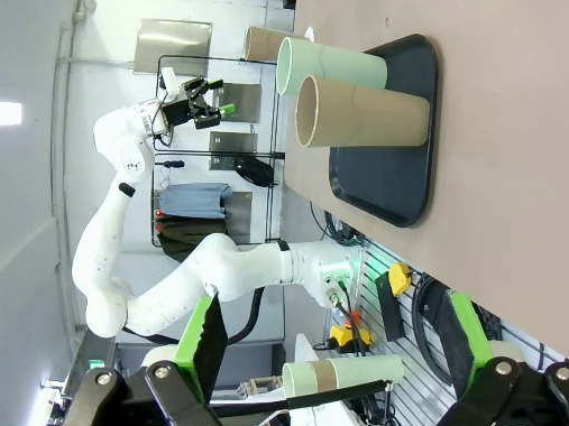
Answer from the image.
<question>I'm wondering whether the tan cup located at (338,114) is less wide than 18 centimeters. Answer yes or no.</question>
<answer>yes</answer>
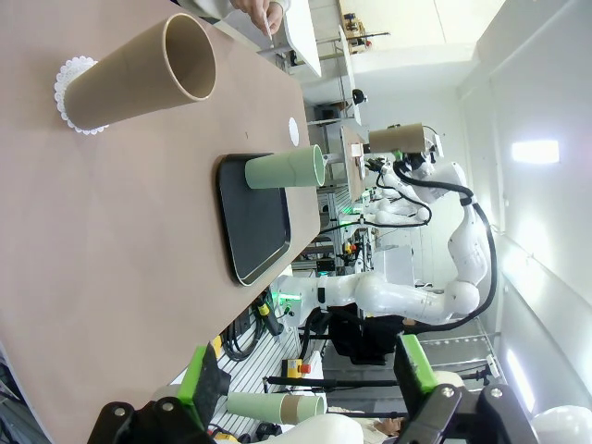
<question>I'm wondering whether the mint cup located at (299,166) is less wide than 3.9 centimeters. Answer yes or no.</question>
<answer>no</answer>
